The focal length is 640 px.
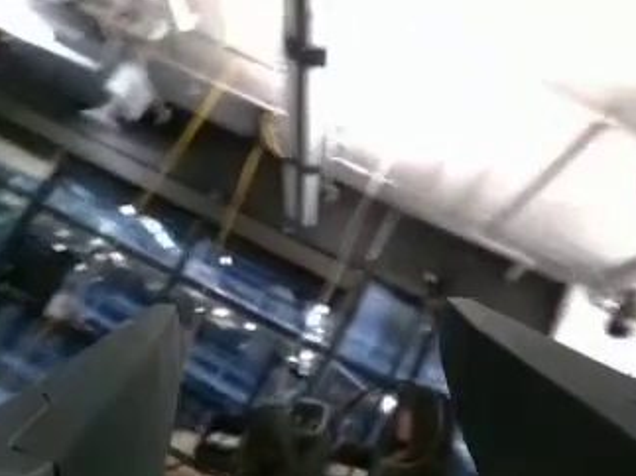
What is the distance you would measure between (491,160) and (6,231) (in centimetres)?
306.9

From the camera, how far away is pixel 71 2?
351.4cm

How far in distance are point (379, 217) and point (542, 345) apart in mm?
4265

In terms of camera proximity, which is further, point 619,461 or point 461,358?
point 461,358

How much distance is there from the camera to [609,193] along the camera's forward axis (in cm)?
324.0

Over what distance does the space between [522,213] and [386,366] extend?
49.46 inches

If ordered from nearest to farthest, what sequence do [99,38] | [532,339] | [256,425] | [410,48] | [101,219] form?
1. [532,339]
2. [256,425]
3. [410,48]
4. [99,38]
5. [101,219]

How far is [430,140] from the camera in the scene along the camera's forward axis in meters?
3.277

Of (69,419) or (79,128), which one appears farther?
(79,128)

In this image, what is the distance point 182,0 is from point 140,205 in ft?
4.911

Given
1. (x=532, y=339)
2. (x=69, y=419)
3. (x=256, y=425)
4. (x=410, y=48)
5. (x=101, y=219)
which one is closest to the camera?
(x=69, y=419)

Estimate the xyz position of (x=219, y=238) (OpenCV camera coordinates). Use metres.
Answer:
(-0.663, 0.005, 4.195)

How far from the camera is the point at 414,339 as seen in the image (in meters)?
4.163

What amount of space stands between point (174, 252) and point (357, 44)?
2014 mm

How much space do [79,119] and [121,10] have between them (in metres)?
1.108

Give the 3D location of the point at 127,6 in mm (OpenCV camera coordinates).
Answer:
(-1066, -1289, 3411)

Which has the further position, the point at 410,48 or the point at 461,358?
the point at 410,48

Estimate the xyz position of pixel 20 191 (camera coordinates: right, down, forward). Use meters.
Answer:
(-2.031, -0.315, 4.143)

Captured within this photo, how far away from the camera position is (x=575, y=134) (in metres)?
2.904

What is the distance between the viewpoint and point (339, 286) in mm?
4195

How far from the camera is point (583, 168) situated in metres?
3.096

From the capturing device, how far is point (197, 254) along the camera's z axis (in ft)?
13.639

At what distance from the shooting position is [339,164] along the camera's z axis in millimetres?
3820
